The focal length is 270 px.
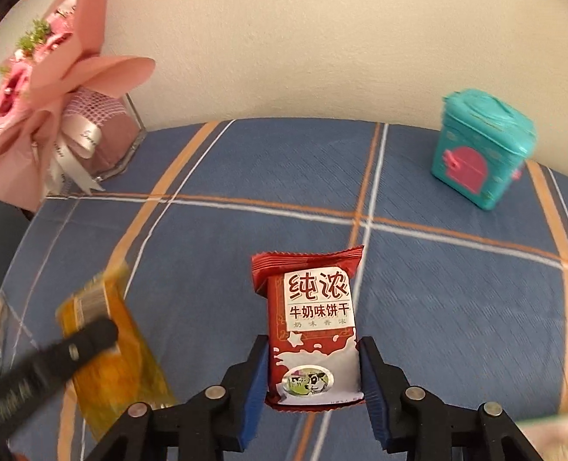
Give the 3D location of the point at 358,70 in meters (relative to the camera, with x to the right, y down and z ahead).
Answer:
(0.085, -0.205, 0.282)

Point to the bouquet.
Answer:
(47, 93)

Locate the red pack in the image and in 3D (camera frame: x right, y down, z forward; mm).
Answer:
[311, 326], at (11, 40, 106)

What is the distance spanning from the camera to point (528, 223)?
0.581ft

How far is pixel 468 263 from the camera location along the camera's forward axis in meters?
0.169

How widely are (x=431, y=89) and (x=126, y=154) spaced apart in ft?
1.440

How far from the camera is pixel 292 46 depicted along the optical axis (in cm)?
28.2

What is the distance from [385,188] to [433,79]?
7.01 inches

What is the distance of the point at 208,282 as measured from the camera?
0.670ft

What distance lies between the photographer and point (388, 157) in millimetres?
249

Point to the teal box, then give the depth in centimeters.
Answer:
(480, 149), 16.3 centimeters

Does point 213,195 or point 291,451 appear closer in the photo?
point 291,451

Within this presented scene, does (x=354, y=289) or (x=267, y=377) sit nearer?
(x=267, y=377)

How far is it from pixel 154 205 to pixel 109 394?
216mm

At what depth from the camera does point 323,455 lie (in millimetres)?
118

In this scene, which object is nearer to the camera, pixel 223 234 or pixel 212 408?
pixel 212 408

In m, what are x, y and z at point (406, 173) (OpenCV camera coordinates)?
(0.115, -0.058, 0.234)

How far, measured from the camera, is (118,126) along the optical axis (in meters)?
0.334

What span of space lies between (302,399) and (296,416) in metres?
0.067

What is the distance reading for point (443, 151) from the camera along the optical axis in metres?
0.200
